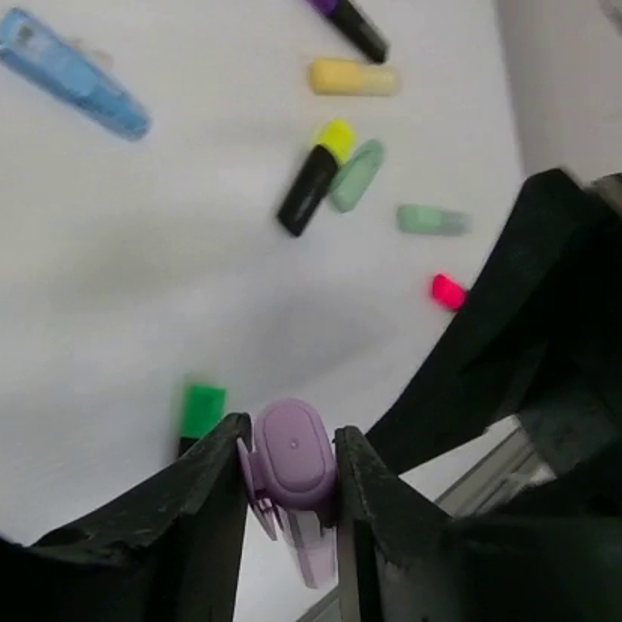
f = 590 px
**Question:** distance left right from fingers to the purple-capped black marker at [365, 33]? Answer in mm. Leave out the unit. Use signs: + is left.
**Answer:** -45

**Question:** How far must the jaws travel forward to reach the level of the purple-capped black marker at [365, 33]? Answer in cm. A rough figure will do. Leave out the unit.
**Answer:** 44

